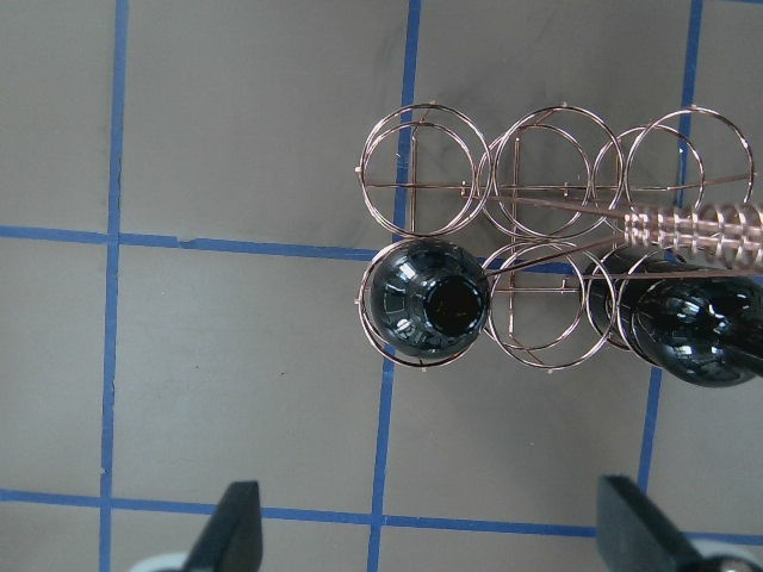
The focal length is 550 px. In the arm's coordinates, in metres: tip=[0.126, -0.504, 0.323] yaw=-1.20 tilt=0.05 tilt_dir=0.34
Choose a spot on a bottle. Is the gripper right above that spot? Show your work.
Bottle: pixel (430, 291)
Spot straight below the gripper: (399, 336)
Offset right in the picture ≈ 0.007 m
Offset up in the picture ≈ 0.053 m
Picture right, in the arm's axes = (cos(yaw), sin(yaw)) = (cos(-1.20), sin(-1.20)) = (0.362, -0.932)
Picture up, in the arm's axes = (-sin(yaw), cos(yaw)) = (0.932, 0.362)
Move = offset right × picture right + offset up × picture up = 0.007 × (0.362, -0.932) + 0.053 × (0.932, 0.362) = (0.052, 0.013) m
Target = tip + move = (0.126, -0.504) + (0.052, 0.013) = (0.178, -0.491) m
Length of the move = √(0.052² + 0.013²) = 0.054 m
Lined up (within 0.02 m)? 0.054 ≥ 0.02, so no
